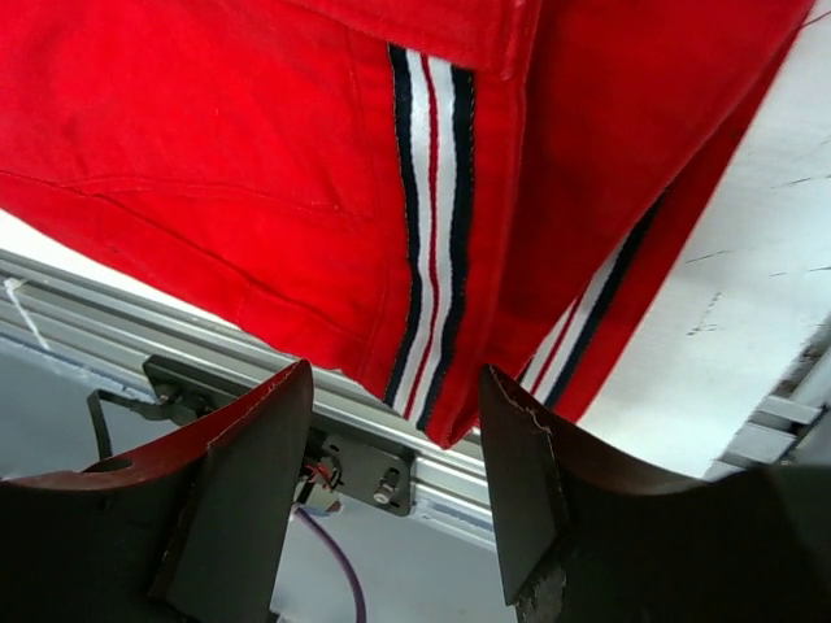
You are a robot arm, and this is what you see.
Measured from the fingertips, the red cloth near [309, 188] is 7.0cm away.
